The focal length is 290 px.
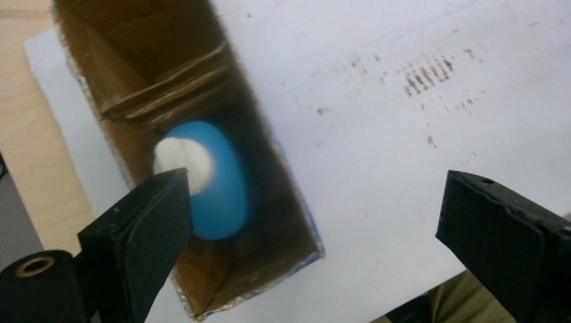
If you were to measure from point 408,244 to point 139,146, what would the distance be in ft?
1.044

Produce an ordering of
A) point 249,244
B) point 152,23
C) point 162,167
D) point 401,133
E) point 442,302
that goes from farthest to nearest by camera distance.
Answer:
point 442,302, point 401,133, point 249,244, point 152,23, point 162,167

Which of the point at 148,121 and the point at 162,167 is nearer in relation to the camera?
the point at 162,167

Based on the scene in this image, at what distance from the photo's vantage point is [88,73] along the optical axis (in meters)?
0.207

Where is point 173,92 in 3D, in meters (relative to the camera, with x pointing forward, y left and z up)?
(0.229, 0.089, 0.055)

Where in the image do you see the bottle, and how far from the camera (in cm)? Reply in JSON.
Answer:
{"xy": [217, 182], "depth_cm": 18.1}

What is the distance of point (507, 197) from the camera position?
0.245 ft

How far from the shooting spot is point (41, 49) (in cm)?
37.5

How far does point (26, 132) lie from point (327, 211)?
40.2 cm

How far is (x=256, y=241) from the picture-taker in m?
0.347

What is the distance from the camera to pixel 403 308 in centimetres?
62.1

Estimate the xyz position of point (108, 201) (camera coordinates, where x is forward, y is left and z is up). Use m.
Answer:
(0.362, 0.222, -0.049)

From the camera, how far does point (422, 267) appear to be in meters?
0.358

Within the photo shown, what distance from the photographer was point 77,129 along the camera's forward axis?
1.210 feet

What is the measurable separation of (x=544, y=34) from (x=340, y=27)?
0.273 meters

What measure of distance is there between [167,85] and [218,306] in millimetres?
159

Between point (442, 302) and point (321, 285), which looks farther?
point (442, 302)

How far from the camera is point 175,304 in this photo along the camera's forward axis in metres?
0.351
